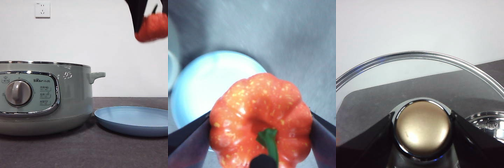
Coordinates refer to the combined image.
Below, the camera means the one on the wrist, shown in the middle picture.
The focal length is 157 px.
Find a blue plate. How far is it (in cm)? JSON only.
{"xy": [212, 87], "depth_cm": 33.4}
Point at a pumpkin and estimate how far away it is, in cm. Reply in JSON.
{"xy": [261, 121], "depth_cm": 10.3}
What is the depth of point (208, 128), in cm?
11.3
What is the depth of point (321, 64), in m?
0.38
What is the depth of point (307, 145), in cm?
10.6
